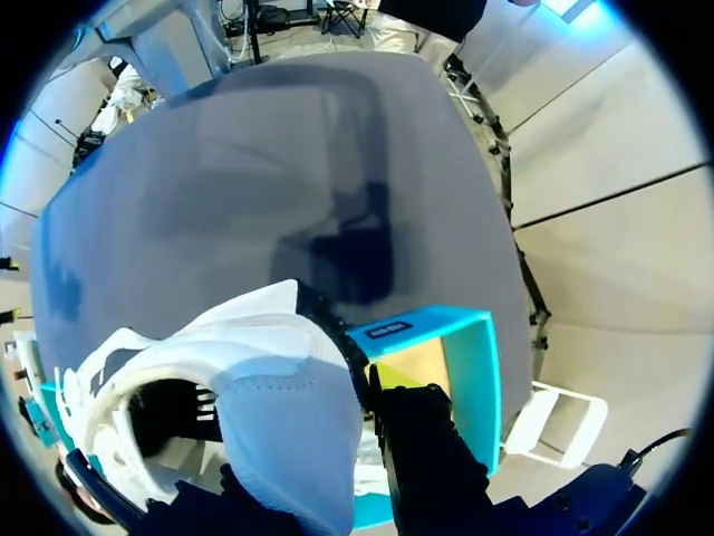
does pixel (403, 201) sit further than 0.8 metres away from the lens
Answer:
No
